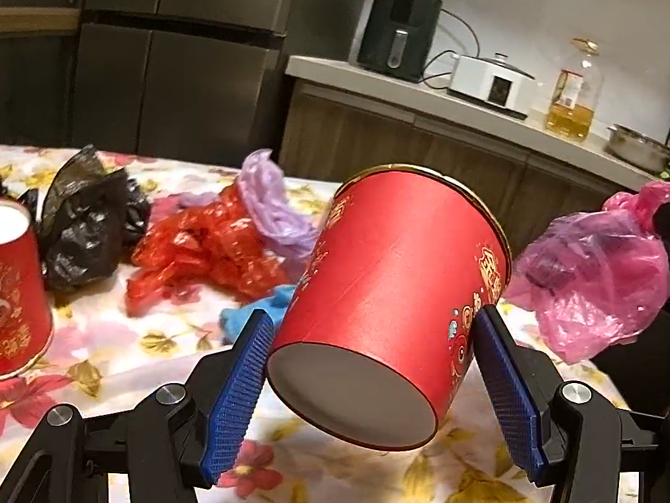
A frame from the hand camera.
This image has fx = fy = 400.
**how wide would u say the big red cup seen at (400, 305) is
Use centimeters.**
5.2 centimeters

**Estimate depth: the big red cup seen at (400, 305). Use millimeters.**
102 millimeters

